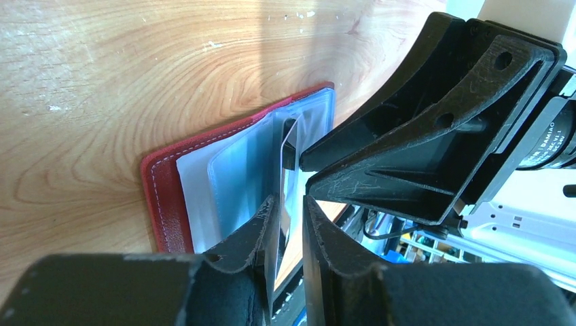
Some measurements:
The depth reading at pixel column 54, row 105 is 7.7 cm.
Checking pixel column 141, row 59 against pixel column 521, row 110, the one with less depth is pixel column 141, row 59.
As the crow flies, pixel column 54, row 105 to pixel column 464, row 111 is 15.1 cm.
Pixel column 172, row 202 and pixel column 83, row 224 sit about 3.3 cm from each other.
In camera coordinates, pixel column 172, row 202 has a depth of 12.0 cm.
